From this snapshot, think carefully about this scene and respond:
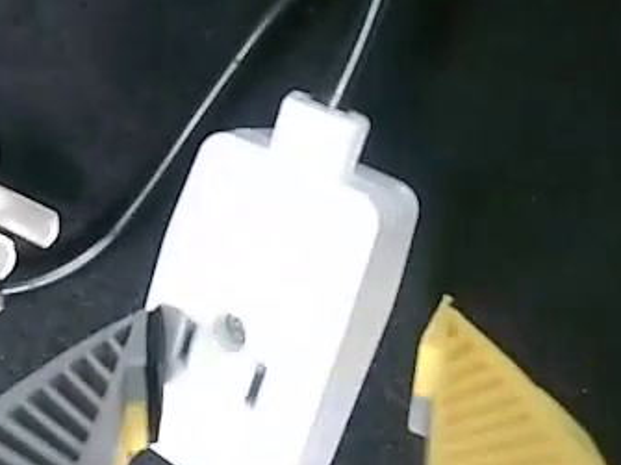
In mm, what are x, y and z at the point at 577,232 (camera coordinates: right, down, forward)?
(39, 0, 133)

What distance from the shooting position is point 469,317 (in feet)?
0.451

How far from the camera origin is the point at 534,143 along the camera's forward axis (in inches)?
5.04

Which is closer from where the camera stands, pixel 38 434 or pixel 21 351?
pixel 38 434

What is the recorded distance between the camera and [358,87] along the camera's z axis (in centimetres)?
12.4

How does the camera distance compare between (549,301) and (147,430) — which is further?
(549,301)

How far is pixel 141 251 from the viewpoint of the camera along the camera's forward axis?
0.131 meters

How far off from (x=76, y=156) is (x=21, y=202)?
1.1 cm

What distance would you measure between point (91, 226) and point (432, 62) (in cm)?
5.7

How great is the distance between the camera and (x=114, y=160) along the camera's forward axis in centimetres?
12.6

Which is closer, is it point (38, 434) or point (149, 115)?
point (38, 434)

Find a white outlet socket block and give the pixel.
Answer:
[277,312]

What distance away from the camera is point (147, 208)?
129 mm

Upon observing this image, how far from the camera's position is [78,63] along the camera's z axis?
0.397 feet

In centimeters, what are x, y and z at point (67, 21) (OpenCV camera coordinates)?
(-3.5, -3.1, 11.9)

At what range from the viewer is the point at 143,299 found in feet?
0.441

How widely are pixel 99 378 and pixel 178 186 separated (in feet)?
0.110

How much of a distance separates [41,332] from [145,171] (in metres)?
0.033
